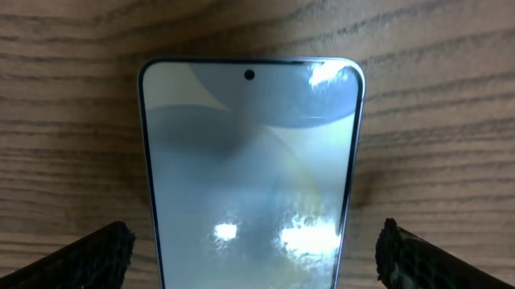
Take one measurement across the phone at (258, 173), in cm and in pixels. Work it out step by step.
Real size ≈ 7.9 cm
Edge pixels: (148, 173), (352, 173)
Size in pixels = 352 - 148 = 204 px
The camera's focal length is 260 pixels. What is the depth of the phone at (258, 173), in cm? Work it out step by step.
Depth = focal length · real size / size in pixels = 260 · 7.9 / 204 = 10.1 cm
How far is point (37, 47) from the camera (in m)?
0.096
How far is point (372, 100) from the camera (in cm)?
9.9
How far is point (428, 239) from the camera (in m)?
0.116
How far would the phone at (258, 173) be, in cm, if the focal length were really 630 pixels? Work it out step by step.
Depth = focal length · real size / size in pixels = 630 · 7.9 / 204 = 24.4 cm
